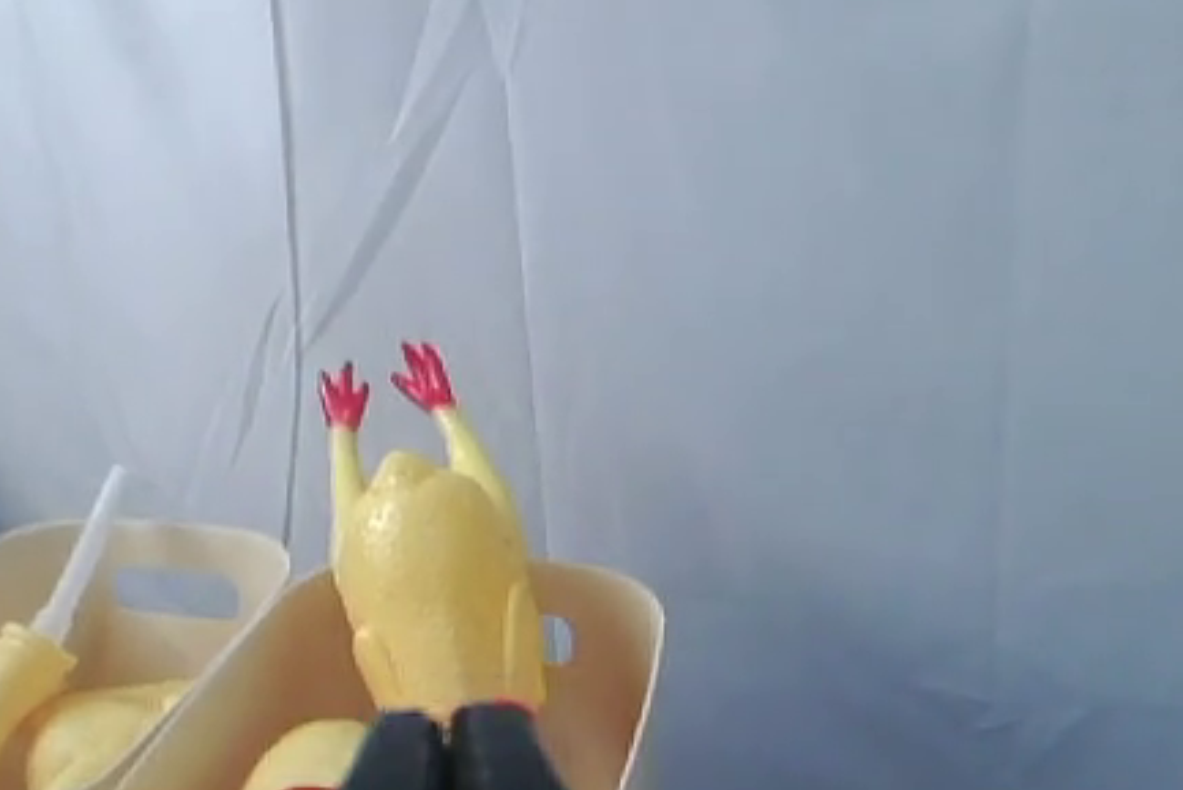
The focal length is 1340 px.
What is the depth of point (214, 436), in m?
0.868
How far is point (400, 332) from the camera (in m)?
0.784
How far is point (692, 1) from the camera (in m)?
0.651
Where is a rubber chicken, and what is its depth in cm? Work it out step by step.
Position in the image: (430, 556)
Edge pixels: (332, 552), (517, 517)
Span in pixels = √((517 - 332)² + (552 - 517)²) = 188 px
True span ≈ 8.4 cm
Depth = focal length × true span / span in pixels = 1340 × 8.4 / 188 = 59.9 cm
